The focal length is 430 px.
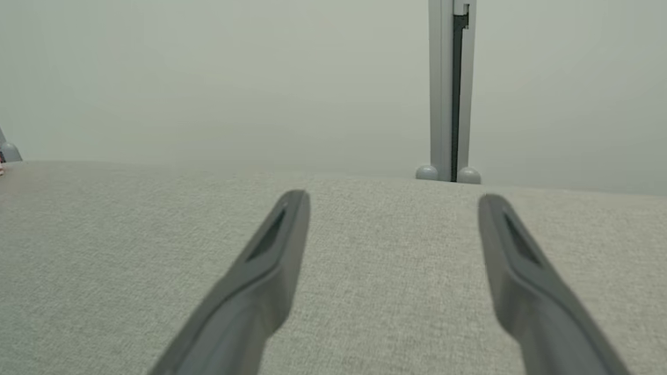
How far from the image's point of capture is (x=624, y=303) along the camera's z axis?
0.792 ft

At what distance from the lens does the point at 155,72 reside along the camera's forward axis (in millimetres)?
822

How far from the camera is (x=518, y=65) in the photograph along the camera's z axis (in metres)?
0.586

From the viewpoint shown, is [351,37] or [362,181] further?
[351,37]

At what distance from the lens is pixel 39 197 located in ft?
1.590

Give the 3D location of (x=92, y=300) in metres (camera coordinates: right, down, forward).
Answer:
(-0.158, 0.075, 0.310)

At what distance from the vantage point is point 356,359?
23.6 centimetres

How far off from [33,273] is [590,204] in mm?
453

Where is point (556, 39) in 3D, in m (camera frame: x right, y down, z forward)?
(0.306, -0.205, 0.551)

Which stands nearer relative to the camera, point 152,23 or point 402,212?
point 402,212

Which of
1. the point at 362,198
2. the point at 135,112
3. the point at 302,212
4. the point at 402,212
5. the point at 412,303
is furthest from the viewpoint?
the point at 135,112

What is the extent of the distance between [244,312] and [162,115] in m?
0.857

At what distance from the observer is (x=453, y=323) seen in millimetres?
246

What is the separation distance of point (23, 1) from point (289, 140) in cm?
55.5

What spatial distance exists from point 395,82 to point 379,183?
0.928ft

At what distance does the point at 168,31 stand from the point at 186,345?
0.798 meters

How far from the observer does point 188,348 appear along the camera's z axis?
71mm

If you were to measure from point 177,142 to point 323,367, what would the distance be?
0.734 meters

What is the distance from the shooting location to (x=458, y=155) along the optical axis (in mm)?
683

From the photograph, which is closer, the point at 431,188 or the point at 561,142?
the point at 431,188

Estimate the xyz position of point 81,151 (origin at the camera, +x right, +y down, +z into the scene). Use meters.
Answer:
(-0.528, -0.077, 0.990)

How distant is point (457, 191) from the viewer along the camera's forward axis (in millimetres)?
407

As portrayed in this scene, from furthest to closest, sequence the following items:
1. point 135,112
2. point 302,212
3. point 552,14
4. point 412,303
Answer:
point 135,112 > point 552,14 > point 412,303 > point 302,212
